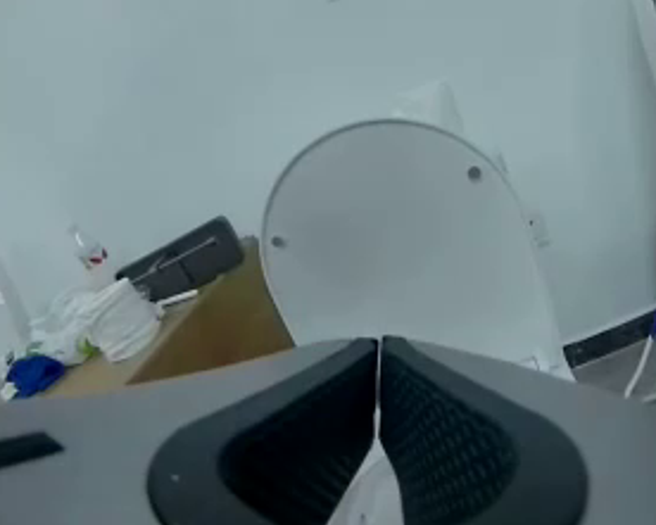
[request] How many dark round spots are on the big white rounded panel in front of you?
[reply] Two spots.
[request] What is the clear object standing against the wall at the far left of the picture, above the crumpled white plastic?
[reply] It looks like a clear plastic bottle with a red marking on it.
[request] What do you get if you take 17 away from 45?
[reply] Taking 17 away from 45 leaves 28.
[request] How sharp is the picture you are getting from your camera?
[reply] Rather soft and slightly blurry.
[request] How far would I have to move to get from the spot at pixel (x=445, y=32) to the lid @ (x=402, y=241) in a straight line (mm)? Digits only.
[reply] 426
